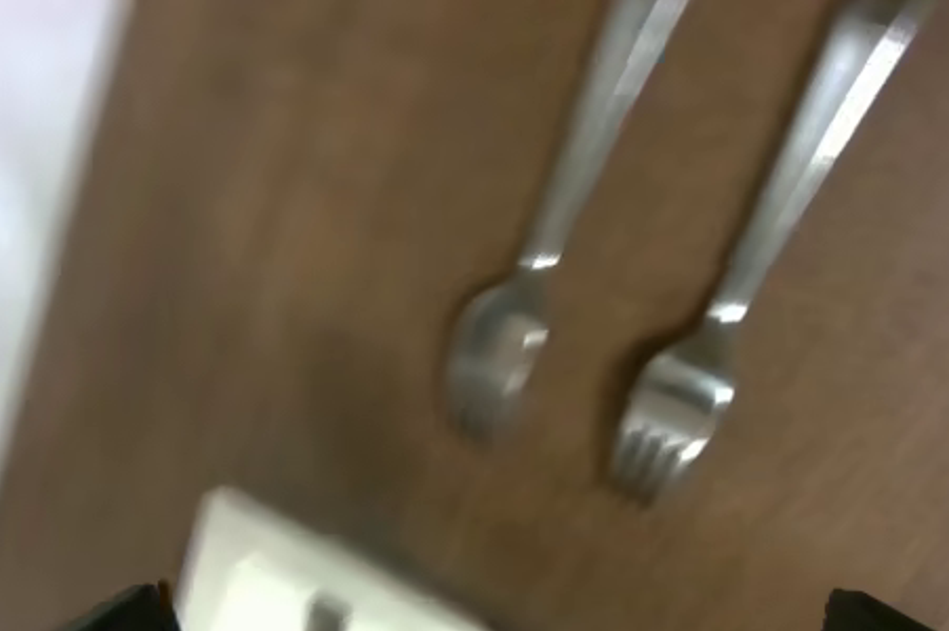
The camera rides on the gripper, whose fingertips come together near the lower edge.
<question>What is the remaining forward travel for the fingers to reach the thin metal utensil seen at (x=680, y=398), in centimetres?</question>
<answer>13.7 centimetres</answer>
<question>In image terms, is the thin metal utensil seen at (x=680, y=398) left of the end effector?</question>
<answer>no</answer>
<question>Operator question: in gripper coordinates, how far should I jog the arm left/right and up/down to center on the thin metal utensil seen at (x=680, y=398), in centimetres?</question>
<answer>6.4 centimetres to the right and 3.4 centimetres down</answer>
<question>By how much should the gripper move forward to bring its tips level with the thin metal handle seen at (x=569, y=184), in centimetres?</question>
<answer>16.9 centimetres</answer>
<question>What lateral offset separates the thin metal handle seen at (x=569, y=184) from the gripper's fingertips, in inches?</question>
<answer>1.0 inches to the right</answer>
